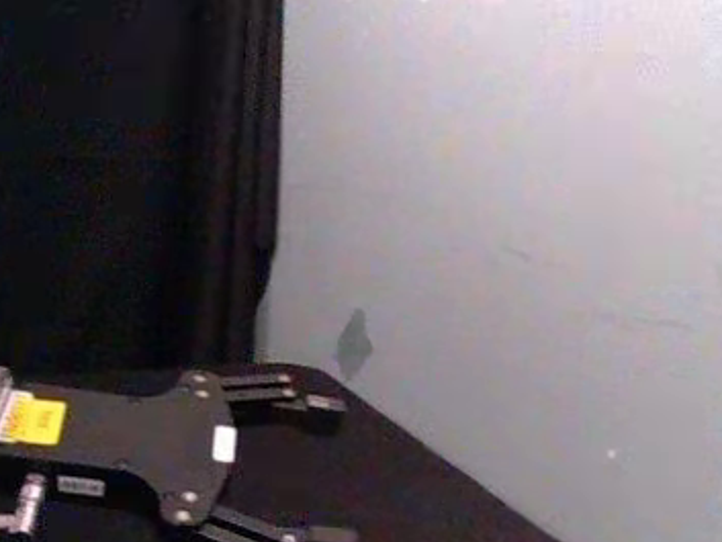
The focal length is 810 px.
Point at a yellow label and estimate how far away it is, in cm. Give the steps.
Pixel: (33, 420)
Edges: (5, 415), (61, 428)
Size in pixels = sqrt((61 - 5)^2 + (428 - 415)^2) = 57 px
Physical size ≈ 2.3 cm
Distance = focal length * physical size / size in pixels = 810 * 2.3 / 57 = 32.7 cm
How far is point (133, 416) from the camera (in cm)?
34.0
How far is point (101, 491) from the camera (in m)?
0.323
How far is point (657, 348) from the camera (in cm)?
48.3
